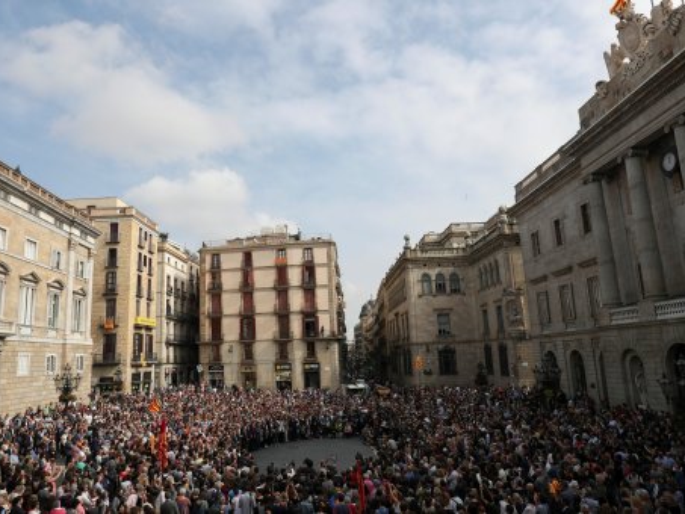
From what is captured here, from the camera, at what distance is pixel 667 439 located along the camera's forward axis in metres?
16.7

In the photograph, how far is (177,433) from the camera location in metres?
21.9

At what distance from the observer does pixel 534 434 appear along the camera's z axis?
18.1m

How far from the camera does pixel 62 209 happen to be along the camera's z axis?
3170 centimetres

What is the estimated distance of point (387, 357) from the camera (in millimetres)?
64701

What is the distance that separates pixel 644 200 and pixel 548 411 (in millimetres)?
9920

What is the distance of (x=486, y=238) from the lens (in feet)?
141

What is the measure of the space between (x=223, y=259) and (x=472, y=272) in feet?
81.2

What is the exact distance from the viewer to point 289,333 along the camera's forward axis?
5193 centimetres

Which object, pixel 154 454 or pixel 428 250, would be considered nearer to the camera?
pixel 154 454

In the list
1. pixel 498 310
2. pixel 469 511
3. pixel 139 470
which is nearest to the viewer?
pixel 469 511

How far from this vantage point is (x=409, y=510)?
414 inches

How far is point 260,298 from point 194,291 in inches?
529

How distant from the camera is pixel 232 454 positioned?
60.3ft

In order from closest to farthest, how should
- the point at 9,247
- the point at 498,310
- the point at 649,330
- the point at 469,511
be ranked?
the point at 469,511
the point at 649,330
the point at 9,247
the point at 498,310

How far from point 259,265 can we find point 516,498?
45.1 meters

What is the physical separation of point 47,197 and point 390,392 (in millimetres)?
26474

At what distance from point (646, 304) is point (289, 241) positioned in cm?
3789

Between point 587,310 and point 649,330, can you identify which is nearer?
point 649,330

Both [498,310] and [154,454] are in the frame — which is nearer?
[154,454]

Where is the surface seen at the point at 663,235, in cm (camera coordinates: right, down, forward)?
(1285, -88, 2242)

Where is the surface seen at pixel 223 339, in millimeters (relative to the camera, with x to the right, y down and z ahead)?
(-12032, 8266, 52138)

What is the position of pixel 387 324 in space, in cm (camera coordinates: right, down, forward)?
(547, 833, 6596)
